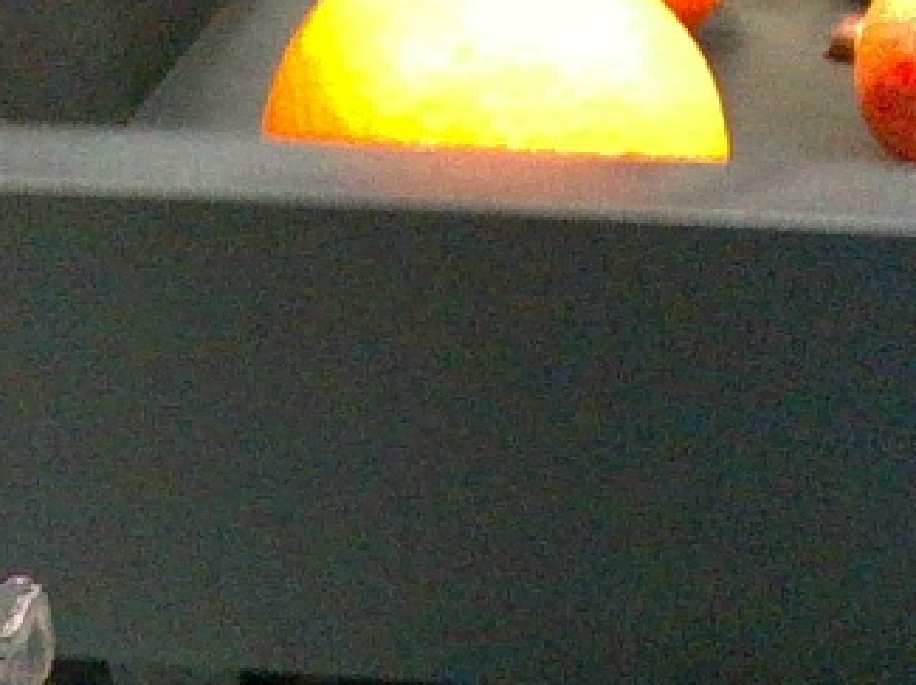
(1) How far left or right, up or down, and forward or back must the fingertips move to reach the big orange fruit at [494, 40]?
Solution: right 0.009 metres, up 0.023 metres, forward 0.126 metres
